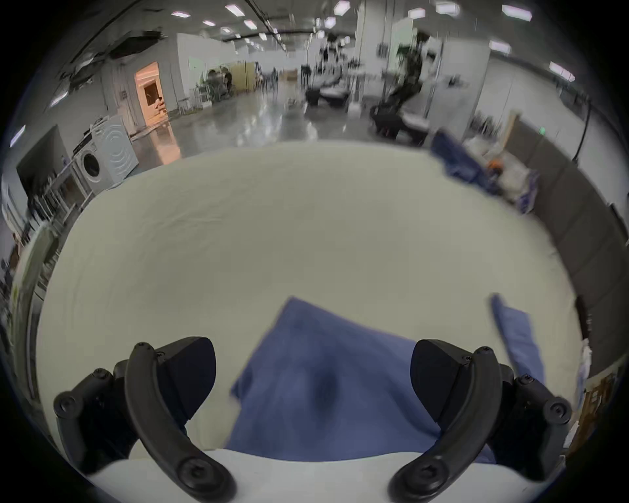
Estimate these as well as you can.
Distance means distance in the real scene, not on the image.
| Euclidean distance pixel [440, 321] to pixel [258, 329] | 23.3 cm. |
| pixel [157, 231] depth value | 28.4 cm. |
| pixel [258, 329] distance from viewpoint | 19.7 cm. |
| est. distance pixel [157, 231] to pixel [212, 134] | 272.9 cm. |
